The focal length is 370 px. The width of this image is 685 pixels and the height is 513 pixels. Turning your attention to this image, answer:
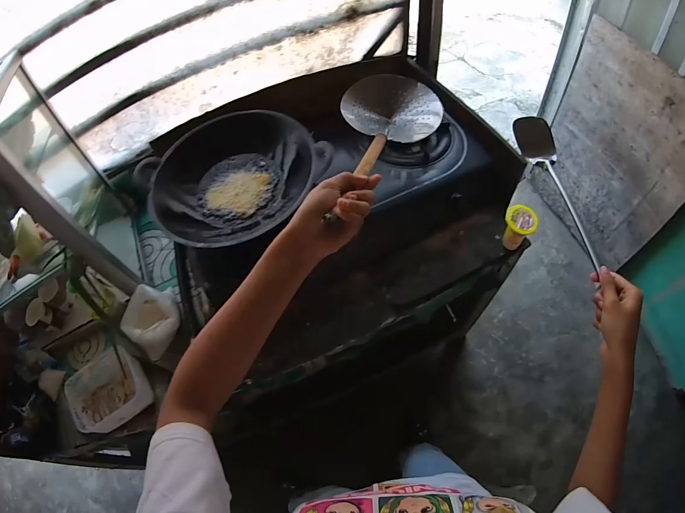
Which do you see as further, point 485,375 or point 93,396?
point 485,375

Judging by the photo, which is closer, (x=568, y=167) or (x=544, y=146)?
(x=544, y=146)

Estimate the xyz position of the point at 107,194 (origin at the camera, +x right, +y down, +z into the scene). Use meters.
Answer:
(-0.569, -0.148, 0.757)

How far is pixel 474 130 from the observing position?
0.846 m

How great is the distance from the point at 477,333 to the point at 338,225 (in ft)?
4.165

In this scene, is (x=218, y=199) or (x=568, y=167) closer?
(x=218, y=199)

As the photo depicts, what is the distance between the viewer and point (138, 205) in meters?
0.950

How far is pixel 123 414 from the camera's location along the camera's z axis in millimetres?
603

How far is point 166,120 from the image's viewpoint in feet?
2.556

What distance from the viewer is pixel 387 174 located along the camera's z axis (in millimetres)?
1315

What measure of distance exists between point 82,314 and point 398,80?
2.987 ft

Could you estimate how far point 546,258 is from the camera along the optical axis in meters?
1.573

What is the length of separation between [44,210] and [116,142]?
0.250 metres

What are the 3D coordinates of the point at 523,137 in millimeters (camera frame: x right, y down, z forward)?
(286, -185, 509)

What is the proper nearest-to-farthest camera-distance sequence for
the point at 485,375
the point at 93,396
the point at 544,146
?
the point at 544,146, the point at 93,396, the point at 485,375

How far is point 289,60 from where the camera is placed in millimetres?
783

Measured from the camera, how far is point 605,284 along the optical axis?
372mm

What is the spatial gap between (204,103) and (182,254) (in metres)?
0.369

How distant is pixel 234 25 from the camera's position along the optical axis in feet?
2.126

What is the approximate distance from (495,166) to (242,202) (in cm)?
58.6

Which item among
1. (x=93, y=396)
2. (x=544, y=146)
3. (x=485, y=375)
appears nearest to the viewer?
(x=544, y=146)

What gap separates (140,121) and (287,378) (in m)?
0.682

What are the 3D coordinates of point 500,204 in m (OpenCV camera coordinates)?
(0.373, -0.120, 0.810)
